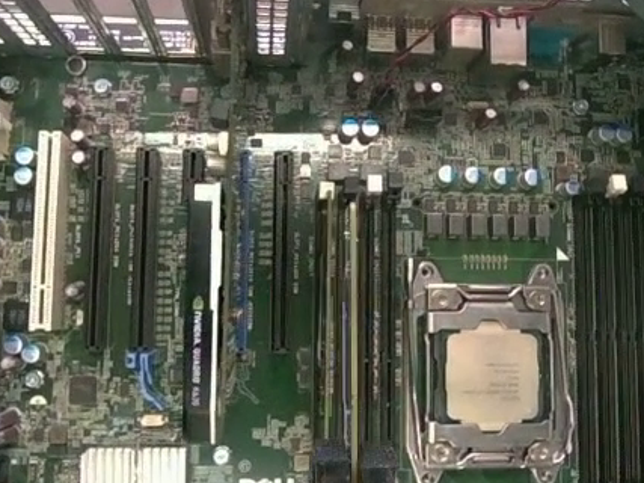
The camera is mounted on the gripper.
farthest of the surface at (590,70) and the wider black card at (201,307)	The surface at (590,70).
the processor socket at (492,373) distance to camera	272 mm.
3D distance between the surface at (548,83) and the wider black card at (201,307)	204 mm.
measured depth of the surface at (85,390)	261 mm.
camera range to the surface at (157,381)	263 mm.
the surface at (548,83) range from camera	294 mm.
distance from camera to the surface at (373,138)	276 mm.
